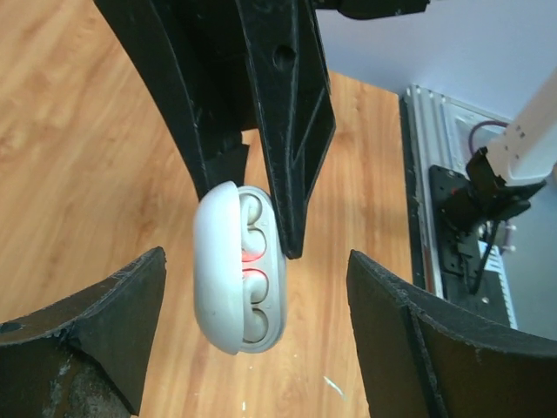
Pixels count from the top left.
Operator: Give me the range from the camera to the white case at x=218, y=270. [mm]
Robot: Approx. 127 millimeters
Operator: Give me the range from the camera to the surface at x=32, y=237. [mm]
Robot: Approx. 392 millimeters
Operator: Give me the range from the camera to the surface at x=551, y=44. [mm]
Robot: Approx. 693 millimeters
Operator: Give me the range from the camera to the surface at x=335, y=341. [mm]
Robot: Approx. 450 millimeters
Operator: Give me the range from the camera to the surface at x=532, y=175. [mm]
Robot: Approx. 468 millimeters
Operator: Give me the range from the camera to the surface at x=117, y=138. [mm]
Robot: Approx. 490 millimeters
